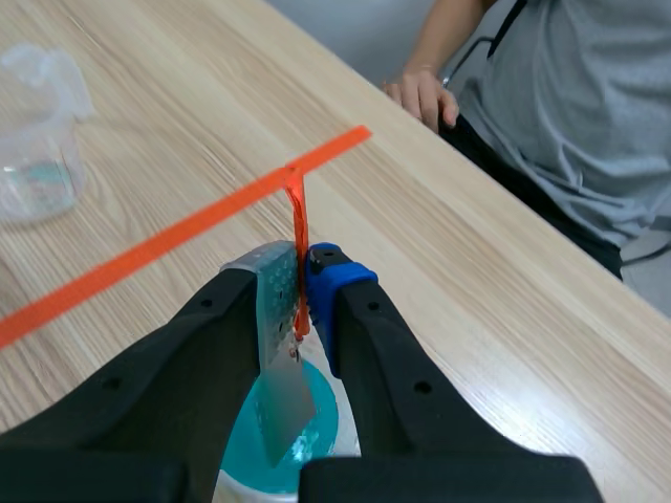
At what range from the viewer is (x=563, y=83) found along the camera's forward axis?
0.57 m

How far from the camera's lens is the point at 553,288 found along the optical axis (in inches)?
14.66

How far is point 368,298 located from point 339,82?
432mm

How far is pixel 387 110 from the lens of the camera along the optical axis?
464 millimetres

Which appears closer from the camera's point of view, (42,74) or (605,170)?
(42,74)

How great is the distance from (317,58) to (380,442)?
49.7 centimetres

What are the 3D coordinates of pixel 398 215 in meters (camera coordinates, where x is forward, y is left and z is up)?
(0.384, -0.053, 0.032)

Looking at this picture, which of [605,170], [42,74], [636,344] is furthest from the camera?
[605,170]

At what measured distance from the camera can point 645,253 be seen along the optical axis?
0.77 m

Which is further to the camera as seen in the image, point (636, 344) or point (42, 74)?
point (636, 344)

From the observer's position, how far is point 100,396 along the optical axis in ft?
0.20

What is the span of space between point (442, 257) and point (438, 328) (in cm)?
7.0

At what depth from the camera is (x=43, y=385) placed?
255 millimetres

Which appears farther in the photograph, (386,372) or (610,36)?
(610,36)

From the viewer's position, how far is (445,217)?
394 millimetres

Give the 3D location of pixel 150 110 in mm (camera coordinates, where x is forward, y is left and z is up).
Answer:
(397, 187, 135)

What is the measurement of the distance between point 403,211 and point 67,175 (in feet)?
0.90

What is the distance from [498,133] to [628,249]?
0.37 m

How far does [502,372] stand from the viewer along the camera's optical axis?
1.047ft

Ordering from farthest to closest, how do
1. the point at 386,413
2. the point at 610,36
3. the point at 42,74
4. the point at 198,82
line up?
the point at 610,36 > the point at 198,82 > the point at 42,74 > the point at 386,413

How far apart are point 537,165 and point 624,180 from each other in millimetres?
120

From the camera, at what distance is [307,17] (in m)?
0.82

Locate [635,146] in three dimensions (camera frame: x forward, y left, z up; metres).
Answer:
(0.555, -0.403, 0.142)
